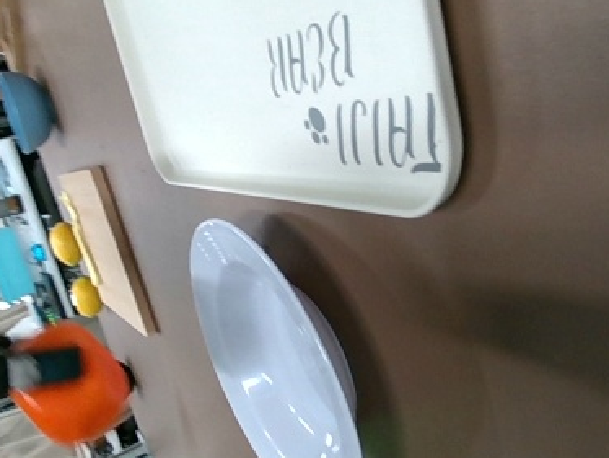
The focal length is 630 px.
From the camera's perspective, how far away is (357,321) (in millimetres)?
353

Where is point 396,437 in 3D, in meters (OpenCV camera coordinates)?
(0.053, 0.119, 0.356)

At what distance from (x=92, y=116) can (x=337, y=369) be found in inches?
21.99

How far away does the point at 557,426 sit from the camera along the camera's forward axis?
0.778ft

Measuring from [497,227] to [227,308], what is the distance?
277 mm

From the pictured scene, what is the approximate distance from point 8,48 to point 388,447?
103.2 cm

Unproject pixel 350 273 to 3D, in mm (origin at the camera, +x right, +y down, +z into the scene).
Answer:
(25, 24, 341)

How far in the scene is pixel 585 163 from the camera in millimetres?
191

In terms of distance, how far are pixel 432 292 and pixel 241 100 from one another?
0.569ft

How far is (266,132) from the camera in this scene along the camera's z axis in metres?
0.366

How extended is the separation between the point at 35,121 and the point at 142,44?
0.588m

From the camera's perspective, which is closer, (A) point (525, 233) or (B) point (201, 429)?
(A) point (525, 233)

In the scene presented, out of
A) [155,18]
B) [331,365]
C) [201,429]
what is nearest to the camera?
[331,365]

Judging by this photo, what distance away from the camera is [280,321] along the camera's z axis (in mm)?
431

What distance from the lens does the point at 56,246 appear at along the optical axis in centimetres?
119.7

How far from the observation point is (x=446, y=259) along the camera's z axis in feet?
0.868

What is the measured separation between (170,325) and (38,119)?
44.8cm

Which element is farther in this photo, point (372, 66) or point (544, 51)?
point (372, 66)

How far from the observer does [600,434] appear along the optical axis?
0.219 m

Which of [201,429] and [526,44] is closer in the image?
[526,44]

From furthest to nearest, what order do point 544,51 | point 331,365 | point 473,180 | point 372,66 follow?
point 331,365, point 372,66, point 473,180, point 544,51

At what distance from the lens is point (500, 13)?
0.201 meters

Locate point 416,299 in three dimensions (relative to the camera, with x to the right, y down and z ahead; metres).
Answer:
(0.053, 0.033, 0.295)
